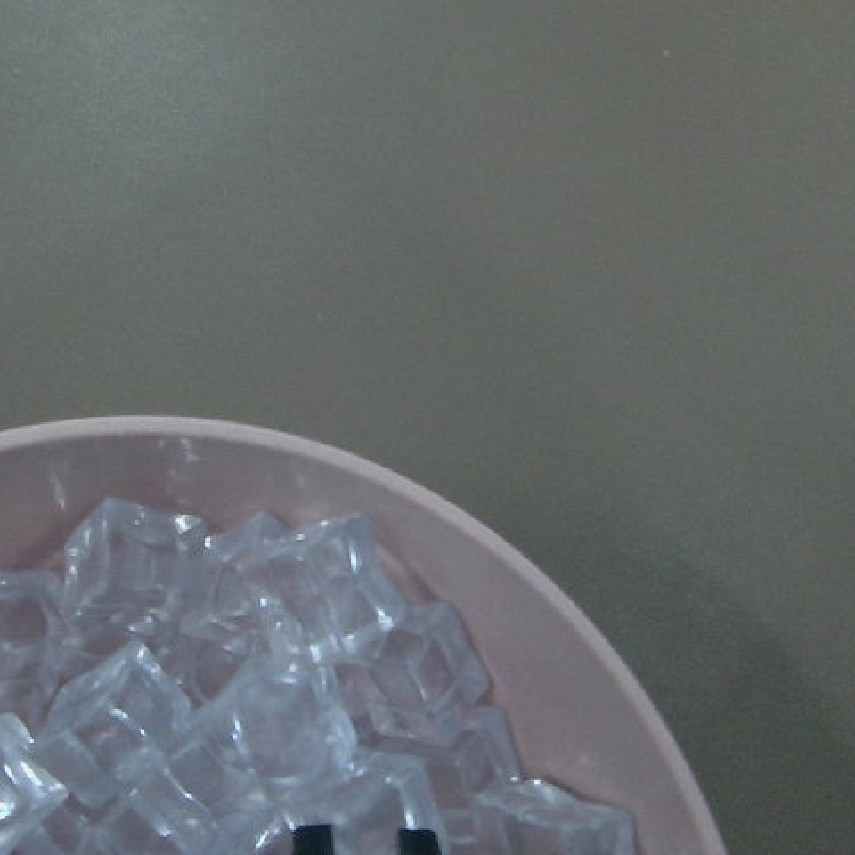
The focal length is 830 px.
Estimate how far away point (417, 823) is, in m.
0.163
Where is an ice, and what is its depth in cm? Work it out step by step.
Position in the image: (529, 818)
Edge pixels: (478, 817), (629, 817)
Apparent size = 629 - 478 = 151 px
Physical size ≈ 2.9 cm
Distance = focal length × physical size / apparent size = 830 × 2.9 / 151 = 15.9 cm
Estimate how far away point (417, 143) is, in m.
0.292
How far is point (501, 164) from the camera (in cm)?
29.6
